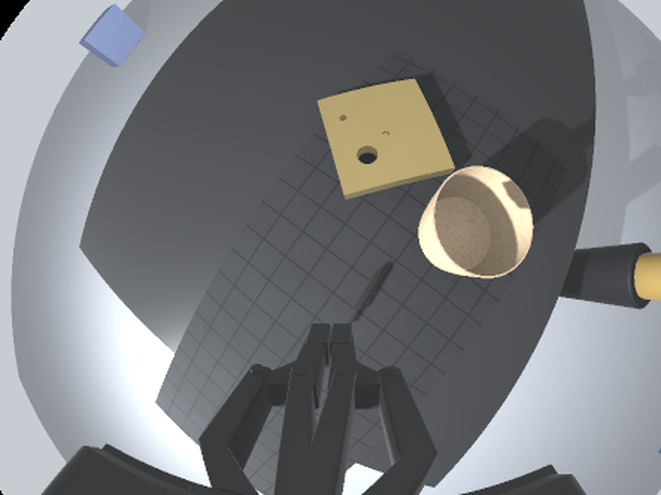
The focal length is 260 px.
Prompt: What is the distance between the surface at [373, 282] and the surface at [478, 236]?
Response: 10.9 centimeters

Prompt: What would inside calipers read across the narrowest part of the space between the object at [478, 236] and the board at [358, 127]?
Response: 2.2 centimeters

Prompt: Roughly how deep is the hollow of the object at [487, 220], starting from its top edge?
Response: 7.1 centimeters

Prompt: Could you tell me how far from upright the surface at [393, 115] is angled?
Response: 90°

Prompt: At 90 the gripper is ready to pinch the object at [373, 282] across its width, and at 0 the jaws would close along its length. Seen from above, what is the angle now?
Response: 59°

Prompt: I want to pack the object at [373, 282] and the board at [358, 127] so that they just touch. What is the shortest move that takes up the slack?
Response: 7.2 centimeters

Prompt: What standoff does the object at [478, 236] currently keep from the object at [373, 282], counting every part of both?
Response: 4.1 centimeters

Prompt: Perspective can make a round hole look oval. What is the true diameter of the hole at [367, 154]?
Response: 2.0 centimeters

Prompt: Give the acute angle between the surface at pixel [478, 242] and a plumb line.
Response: 90°

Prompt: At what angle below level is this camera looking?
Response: 79°

